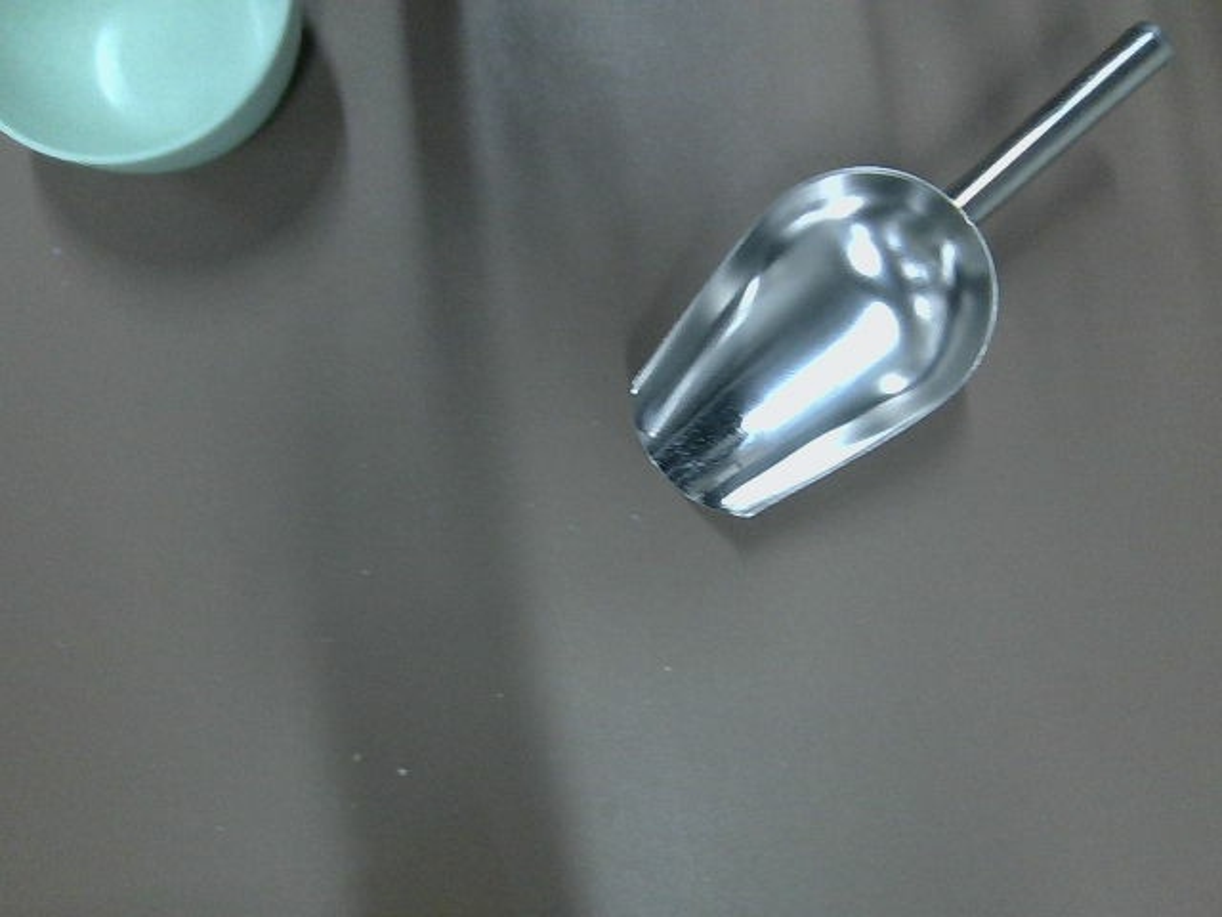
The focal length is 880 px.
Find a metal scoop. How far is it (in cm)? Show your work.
Position in the image: (846, 316)
Endpoints: (823, 174), (991, 323)
Size in the image = √((991 - 823)² + (323 - 174)²) = 225 px
Real size ≈ 8.4 cm
Distance from the camera = focal length × real size / size in the image = 880 × 8.4 / 225 = 32.9 cm
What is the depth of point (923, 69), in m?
0.369
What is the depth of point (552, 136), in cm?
37.2
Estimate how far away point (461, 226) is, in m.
0.371
